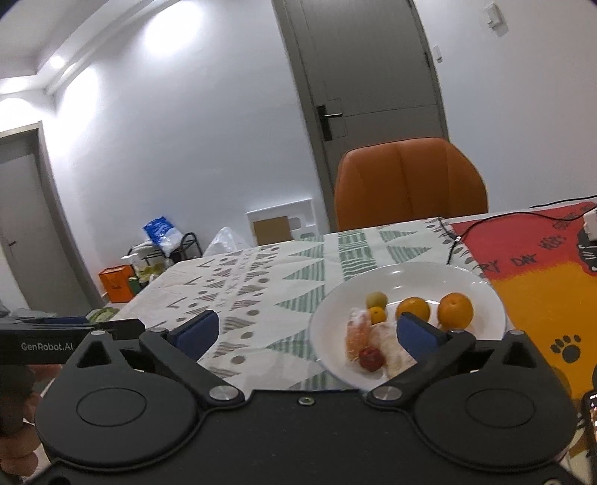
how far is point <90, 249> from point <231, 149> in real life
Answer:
1.89m
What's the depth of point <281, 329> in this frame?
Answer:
0.35m
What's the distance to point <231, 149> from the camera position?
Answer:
1.74m
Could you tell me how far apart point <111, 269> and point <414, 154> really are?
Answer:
2.68m
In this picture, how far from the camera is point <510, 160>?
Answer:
0.90m
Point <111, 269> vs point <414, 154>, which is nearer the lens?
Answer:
point <414, 154>
